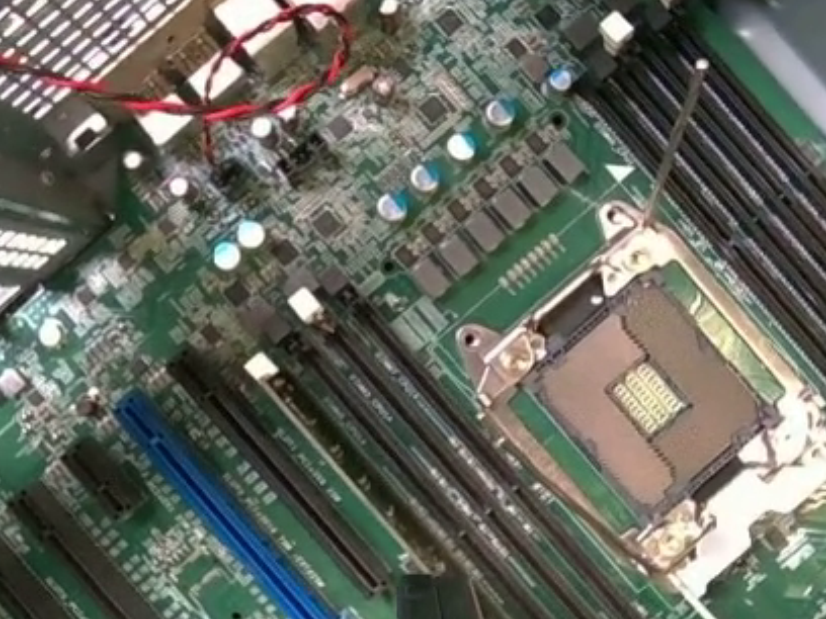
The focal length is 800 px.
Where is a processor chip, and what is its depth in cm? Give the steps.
Pixel: (640, 387)
Edges: (586, 324), (714, 476)
Apparent size = √((714 − 586)² + (476 − 324)²) = 199 px
True size ≈ 5.9 cm
Depth = focal length × true size ÷ apparent size = 800 × 5.9 ÷ 199 = 23.7 cm
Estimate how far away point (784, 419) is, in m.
0.233
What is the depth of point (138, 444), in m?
0.228
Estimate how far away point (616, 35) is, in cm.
21.8
